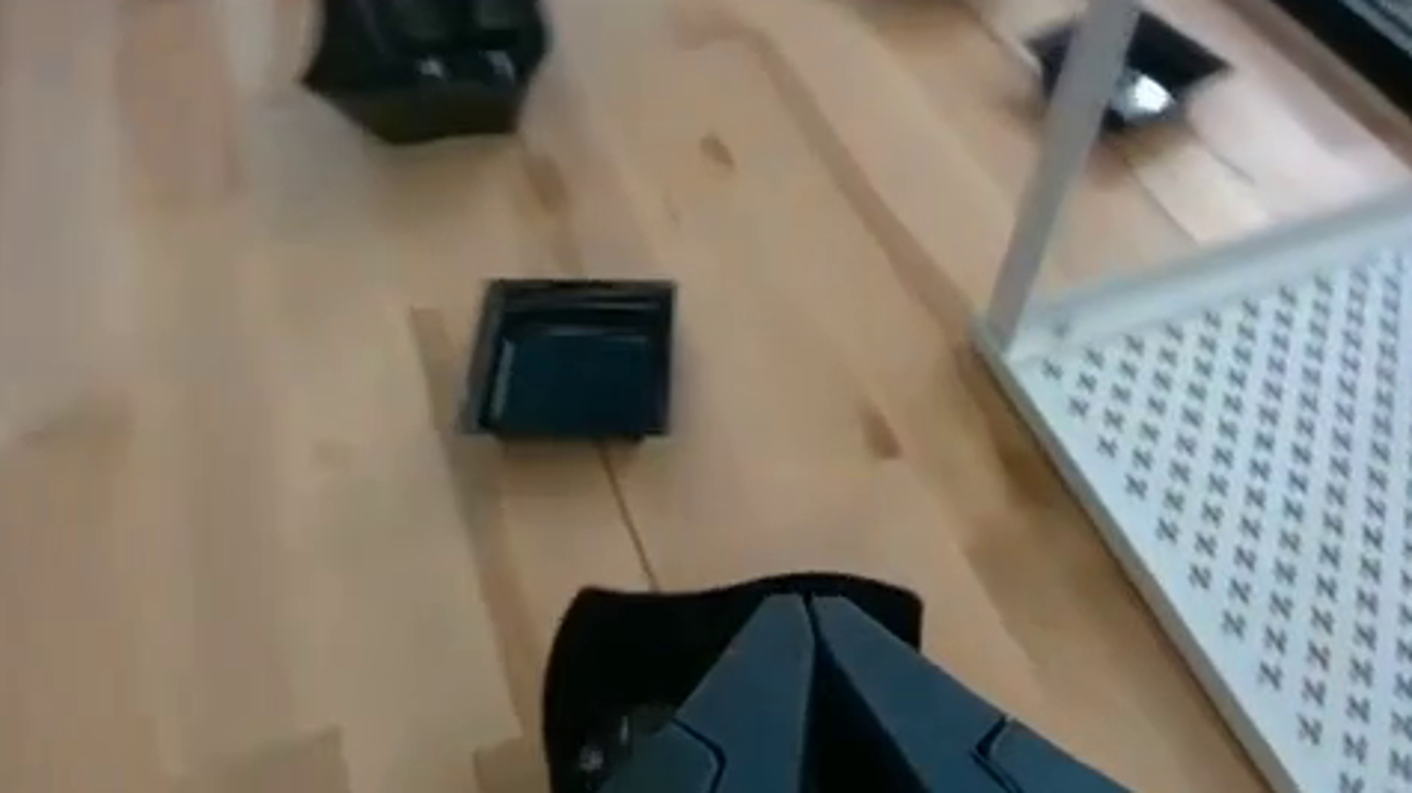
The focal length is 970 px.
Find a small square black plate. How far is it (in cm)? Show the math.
Position in the image: (569, 381)
Endpoints: (473, 355), (669, 363)
Size in pixels = √((669 − 473)² + (363 − 355)²) = 196 px
Actual size ≈ 6.0 cm
Distance = focal length × actual size ÷ size in pixels = 970 × 6.0 ÷ 196 = 29.7 cm
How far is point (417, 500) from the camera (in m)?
0.283
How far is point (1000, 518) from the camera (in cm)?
28.4
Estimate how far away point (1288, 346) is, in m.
0.320
